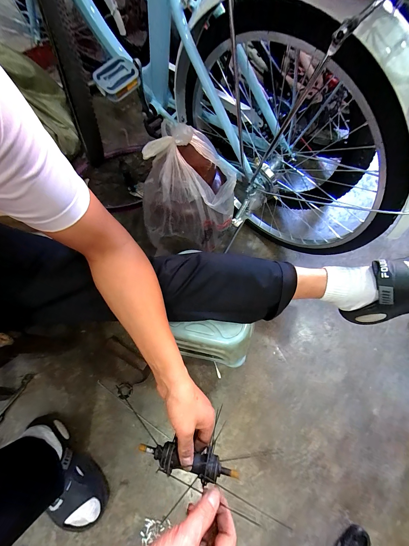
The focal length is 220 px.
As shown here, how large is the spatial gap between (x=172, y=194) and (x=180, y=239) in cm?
14.8

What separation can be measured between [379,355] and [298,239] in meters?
0.43

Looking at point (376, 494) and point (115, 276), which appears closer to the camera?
point (115, 276)

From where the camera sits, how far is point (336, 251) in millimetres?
595

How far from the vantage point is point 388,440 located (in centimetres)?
59.4

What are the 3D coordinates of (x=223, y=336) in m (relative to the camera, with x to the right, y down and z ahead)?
(0.041, 0.136, 0.479)

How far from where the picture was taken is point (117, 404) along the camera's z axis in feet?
2.04

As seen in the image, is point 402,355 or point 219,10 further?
point 402,355

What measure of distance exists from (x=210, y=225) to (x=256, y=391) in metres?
0.49

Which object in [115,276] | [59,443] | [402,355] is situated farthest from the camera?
[402,355]

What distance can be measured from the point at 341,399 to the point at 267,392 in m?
0.21

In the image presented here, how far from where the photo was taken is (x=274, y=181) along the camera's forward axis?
0.53 m

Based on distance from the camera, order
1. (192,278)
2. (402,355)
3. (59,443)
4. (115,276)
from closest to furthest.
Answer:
(115,276), (192,278), (59,443), (402,355)

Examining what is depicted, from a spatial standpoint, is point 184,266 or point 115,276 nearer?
point 115,276

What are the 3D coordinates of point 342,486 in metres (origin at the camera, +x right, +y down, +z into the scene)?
(0.347, 0.537, 0.562)

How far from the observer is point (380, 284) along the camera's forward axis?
0.40 meters

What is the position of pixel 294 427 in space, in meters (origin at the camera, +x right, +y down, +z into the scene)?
(0.247, 0.423, 0.610)

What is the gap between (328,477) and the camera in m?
0.57

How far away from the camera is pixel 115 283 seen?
1.122 feet

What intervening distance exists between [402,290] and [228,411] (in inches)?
19.95

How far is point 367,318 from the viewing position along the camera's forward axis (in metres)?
0.47

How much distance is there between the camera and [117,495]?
1.830 ft

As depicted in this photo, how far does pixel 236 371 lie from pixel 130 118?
115.7 cm
